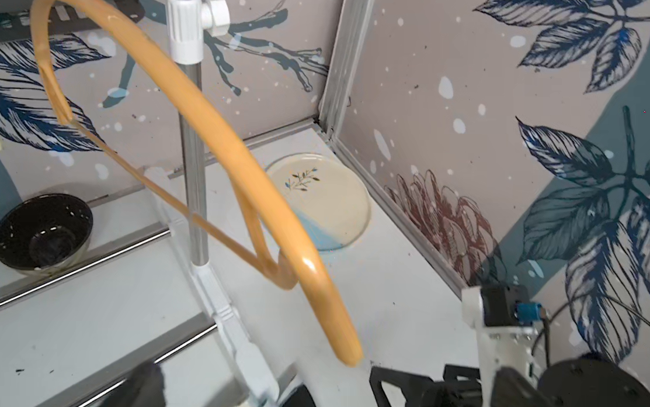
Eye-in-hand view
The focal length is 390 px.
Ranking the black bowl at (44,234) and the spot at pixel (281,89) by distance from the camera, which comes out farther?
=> the spot at pixel (281,89)
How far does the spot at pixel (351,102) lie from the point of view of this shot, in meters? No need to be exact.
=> 0.83 meters
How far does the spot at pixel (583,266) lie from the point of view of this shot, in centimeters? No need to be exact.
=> 55 centimeters
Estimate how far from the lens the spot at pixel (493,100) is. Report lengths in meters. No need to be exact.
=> 0.56 meters
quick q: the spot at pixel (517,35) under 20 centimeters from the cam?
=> no
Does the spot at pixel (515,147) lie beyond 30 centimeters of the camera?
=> yes
